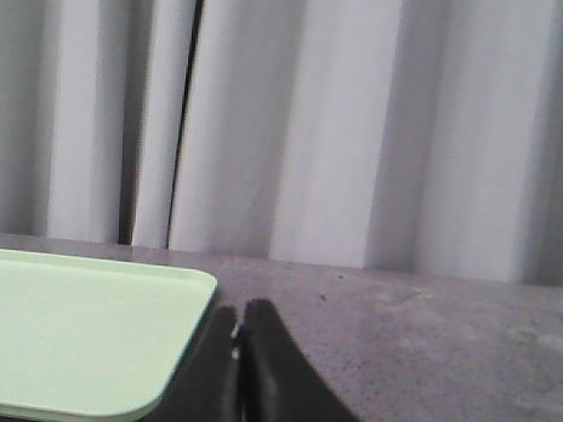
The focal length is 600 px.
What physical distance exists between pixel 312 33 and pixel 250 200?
20.1cm

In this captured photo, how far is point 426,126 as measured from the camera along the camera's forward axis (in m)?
0.670

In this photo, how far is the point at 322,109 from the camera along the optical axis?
657mm

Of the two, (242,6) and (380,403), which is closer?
(380,403)

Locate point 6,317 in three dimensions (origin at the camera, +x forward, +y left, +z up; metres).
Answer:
(0.465, 0.217, -0.084)

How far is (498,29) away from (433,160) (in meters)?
0.149

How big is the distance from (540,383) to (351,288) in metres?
0.208

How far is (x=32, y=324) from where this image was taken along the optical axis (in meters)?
0.455

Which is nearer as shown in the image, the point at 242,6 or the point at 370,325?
the point at 370,325

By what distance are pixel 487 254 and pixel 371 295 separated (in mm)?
166

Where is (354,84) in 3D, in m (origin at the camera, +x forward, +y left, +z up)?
(0.643, -0.078, 0.136)

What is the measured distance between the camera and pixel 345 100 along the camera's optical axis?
2.129ft

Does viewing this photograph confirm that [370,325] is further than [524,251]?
No

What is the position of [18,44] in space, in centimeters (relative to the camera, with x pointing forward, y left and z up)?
(66.6, 30.3, 19.2)

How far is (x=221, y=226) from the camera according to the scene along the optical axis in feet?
2.297

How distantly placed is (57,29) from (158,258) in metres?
0.281

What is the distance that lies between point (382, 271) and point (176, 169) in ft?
0.862

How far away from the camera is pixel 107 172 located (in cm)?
69.0

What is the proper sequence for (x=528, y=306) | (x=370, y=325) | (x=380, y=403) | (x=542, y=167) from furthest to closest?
(x=542, y=167) > (x=528, y=306) > (x=370, y=325) > (x=380, y=403)

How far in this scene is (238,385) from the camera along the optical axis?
85 millimetres

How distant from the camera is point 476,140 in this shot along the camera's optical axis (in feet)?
2.175

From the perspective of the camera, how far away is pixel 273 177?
691mm

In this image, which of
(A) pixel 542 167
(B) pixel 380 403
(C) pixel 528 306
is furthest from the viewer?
(A) pixel 542 167
